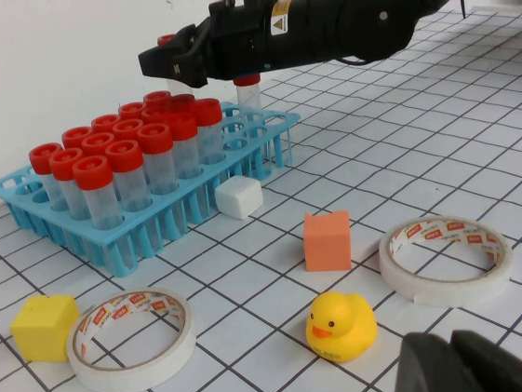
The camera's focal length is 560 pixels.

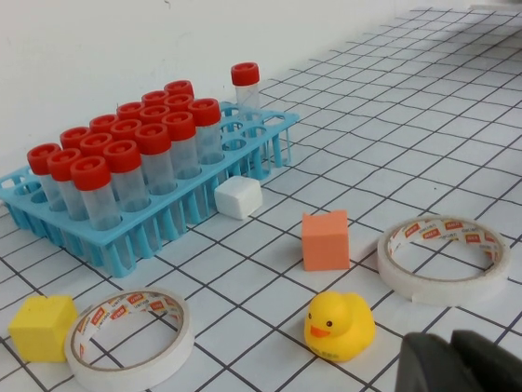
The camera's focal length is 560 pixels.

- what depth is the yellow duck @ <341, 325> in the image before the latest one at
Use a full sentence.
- The camera is separated from the yellow duck @ <341, 325> in the image before the latest one by 37.6 centimeters.
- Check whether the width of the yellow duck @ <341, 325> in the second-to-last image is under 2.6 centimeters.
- no
